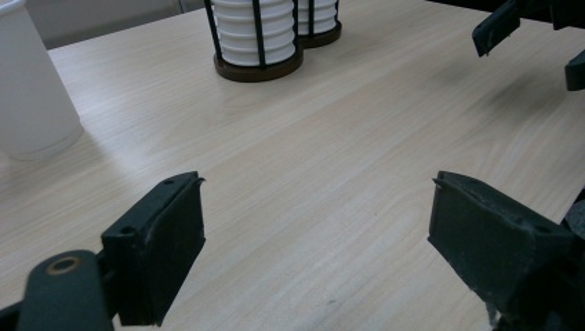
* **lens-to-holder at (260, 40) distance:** 30.0 centimeters
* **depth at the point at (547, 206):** 18.8 centimeters
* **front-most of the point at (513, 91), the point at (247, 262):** The point at (247, 262)
